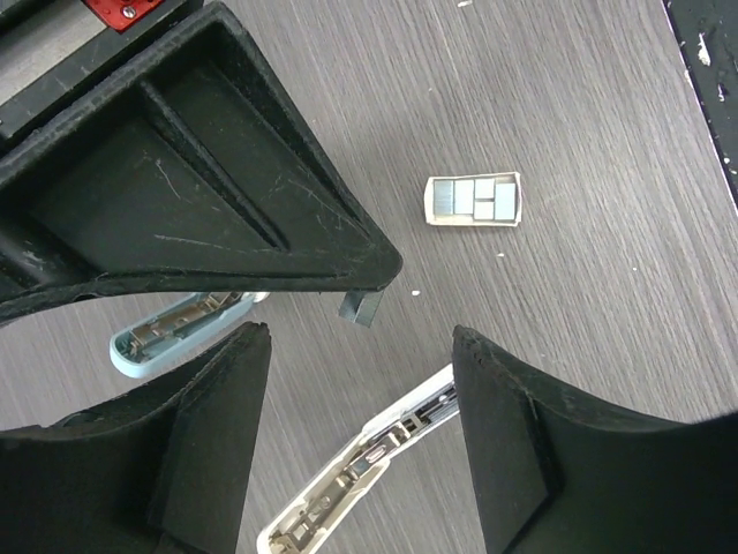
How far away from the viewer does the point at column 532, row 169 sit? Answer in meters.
0.280 meters

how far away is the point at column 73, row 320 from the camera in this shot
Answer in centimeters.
41.8 centimeters

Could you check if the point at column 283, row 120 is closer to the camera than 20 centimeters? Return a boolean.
true

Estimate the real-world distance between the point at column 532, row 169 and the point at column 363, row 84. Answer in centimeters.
12.5 centimeters

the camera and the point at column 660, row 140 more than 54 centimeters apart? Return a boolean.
false

